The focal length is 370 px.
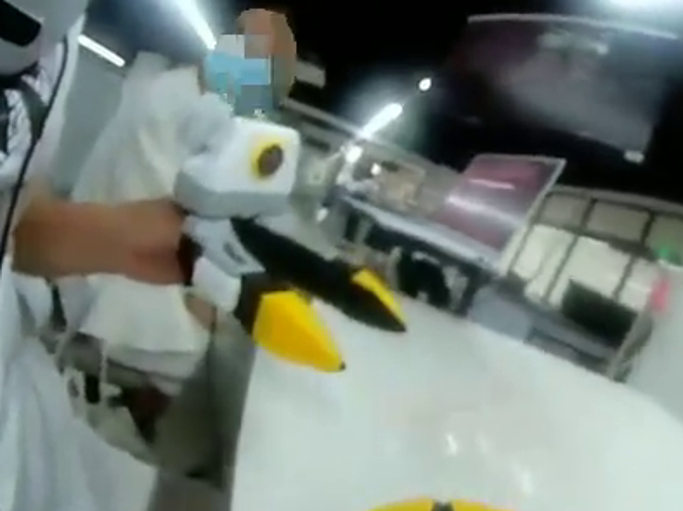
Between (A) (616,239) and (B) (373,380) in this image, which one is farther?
(A) (616,239)

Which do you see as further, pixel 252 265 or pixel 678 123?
pixel 678 123

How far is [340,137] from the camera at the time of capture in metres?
4.961

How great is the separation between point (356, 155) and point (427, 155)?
0.975 metres

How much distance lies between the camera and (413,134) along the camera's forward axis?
470.3 centimetres

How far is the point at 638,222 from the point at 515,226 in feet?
12.170

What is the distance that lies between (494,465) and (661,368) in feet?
9.335

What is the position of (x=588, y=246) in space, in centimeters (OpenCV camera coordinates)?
(283.2, -22.1, 359.2)

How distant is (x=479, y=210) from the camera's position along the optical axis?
76.4 centimetres

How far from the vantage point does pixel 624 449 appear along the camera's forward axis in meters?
0.304

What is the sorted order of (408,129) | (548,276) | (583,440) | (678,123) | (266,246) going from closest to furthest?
(266,246) → (583,440) → (678,123) → (548,276) → (408,129)

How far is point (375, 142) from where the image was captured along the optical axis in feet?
16.168

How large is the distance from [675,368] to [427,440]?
9.420 ft

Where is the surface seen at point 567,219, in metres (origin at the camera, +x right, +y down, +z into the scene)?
(2.813, -0.585, 4.033)

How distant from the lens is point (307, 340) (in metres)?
0.177

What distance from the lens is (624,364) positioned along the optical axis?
2.032 m

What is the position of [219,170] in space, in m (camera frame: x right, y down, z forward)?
(-0.072, -0.051, 0.201)

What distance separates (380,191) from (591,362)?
3.459m

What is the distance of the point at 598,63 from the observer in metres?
0.548

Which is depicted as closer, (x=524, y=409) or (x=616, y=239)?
(x=524, y=409)

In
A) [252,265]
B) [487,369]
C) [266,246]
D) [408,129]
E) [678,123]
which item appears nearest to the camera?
[252,265]

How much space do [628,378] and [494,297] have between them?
132.5 centimetres

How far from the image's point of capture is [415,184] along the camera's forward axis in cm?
477.4
